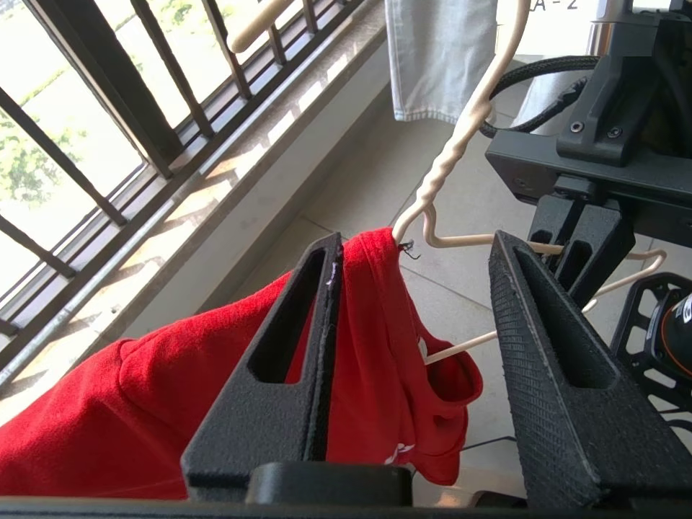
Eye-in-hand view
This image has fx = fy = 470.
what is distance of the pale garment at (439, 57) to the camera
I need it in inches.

Looks like 29.8 in.

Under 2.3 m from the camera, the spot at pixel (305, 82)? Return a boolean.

True

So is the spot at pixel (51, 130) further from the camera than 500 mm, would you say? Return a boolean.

True

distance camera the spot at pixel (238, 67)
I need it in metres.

Its depth is about 1.026 m.

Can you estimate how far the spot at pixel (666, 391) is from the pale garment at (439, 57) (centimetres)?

About 57.9 cm, straight-line.

